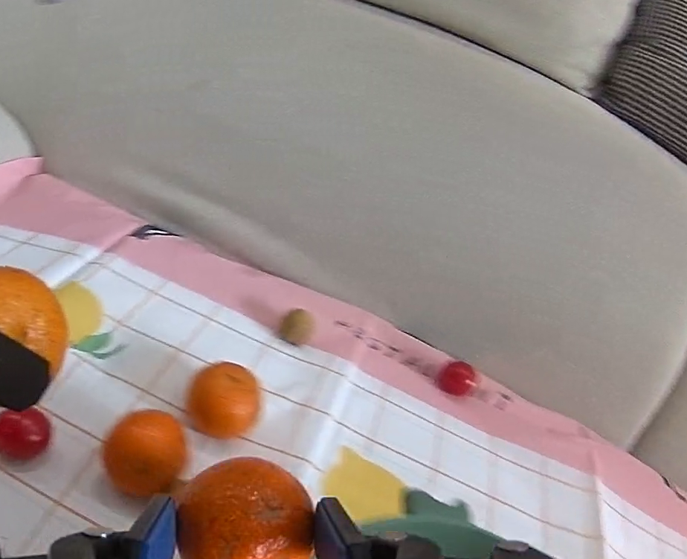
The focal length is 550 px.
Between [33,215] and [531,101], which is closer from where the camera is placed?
[33,215]

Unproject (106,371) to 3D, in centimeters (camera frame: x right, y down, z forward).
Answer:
(-15.0, 5.6, 33.0)

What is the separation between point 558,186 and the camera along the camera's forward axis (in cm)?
50.7

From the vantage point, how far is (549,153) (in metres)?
0.51

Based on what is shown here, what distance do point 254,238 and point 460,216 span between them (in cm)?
19.7

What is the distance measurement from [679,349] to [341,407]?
37.7 cm

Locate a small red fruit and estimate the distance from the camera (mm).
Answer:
[456, 377], 447 mm

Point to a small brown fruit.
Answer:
(297, 324)

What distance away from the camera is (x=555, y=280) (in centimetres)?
51.2

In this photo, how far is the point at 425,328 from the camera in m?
0.53

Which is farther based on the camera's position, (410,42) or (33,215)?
(410,42)

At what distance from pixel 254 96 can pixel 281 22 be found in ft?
0.28

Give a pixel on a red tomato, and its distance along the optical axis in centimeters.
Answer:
(21, 433), 24.7 centimeters

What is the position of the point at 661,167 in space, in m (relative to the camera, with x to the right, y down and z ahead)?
(0.336, -0.130, 0.512)

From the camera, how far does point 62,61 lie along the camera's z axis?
0.54 m

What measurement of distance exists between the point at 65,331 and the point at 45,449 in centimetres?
15.2

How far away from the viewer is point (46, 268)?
1.290ft

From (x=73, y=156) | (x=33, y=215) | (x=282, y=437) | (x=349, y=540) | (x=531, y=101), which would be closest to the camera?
(x=349, y=540)

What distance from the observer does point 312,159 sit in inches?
20.65

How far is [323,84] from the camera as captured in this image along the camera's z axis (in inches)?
20.45
